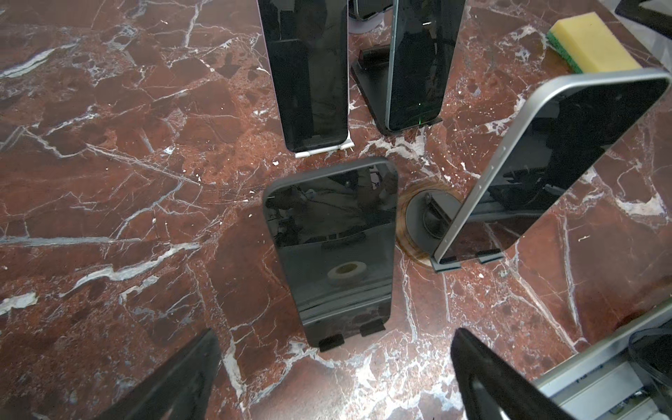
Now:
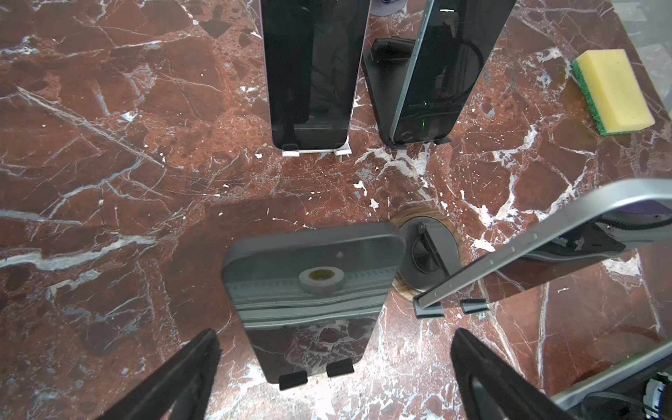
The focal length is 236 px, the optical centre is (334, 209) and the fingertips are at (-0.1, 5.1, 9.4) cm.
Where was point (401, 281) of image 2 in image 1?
[418, 249]
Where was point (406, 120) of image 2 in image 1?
[397, 107]
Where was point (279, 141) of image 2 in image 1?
[291, 144]
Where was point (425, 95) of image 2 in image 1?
[409, 84]
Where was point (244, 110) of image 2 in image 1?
[259, 129]
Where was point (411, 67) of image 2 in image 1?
[391, 62]
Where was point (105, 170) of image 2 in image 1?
[155, 195]
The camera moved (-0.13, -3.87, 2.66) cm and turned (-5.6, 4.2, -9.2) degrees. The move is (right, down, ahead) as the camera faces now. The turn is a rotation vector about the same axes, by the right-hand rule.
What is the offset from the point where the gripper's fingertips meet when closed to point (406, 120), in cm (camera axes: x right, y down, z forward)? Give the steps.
Same point in image 1: (397, 107)
Lens distortion: small, but non-square pixels can throw off triangulation
Estimated depth ≈ 22.6 cm
Right of the camera ≈ 6.9 cm
Down from the camera ≈ -8.0 cm
Offset = (right, down, depth) − fingertips = (6.9, -8.0, 22.6) − (-0.1, 5.1, 9.4) = (7.0, -13.1, 13.2) cm
Between the fingers? no
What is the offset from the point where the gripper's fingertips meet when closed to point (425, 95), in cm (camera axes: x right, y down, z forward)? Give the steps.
Same point in image 1: (409, 84)
Lens distortion: small, but non-square pixels can throw off triangulation
Estimated depth ≈ 21.2 cm
Right of the camera ≈ 8.2 cm
Down from the camera ≈ -9.6 cm
Offset = (right, down, depth) − fingertips = (8.2, -9.6, 21.2) − (-0.1, 5.1, 9.4) = (8.3, -14.7, 11.8) cm
Between the fingers? no
